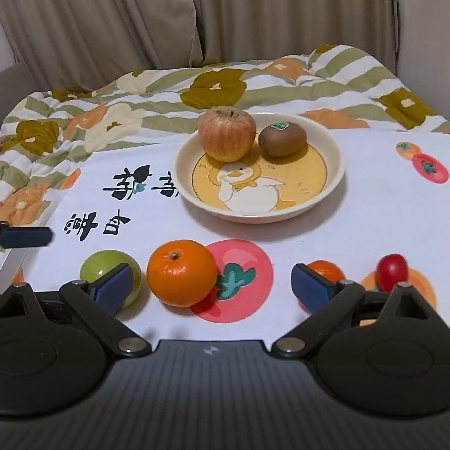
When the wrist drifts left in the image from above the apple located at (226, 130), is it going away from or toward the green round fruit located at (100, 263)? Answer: toward
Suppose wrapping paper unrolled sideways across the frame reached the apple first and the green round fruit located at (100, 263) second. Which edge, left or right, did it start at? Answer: right
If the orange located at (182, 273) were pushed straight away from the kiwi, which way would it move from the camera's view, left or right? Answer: left
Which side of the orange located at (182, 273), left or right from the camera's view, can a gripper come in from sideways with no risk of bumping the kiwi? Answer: left
